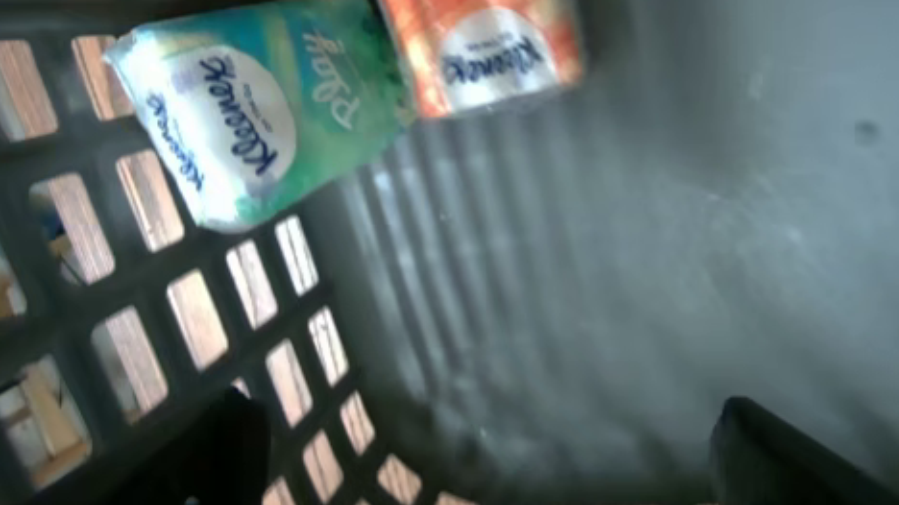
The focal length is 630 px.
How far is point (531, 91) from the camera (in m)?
0.17
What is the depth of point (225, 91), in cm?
14.9
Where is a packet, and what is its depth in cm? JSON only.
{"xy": [262, 83], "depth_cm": 15.7}
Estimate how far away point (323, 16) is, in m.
0.18
